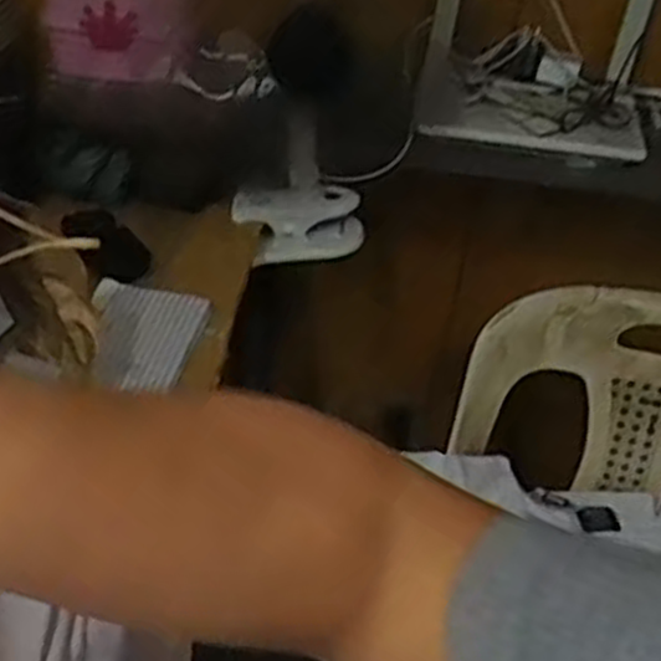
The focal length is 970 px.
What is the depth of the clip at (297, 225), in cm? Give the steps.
Edge pixels: (230, 215), (359, 203)
True size ≈ 13.5 cm
Apparent size = √((359 − 230)² + (215 − 203)²) = 130 px
Distance = focal length × true size ÷ apparent size = 970 × 13.5 ÷ 130 = 100.7 cm
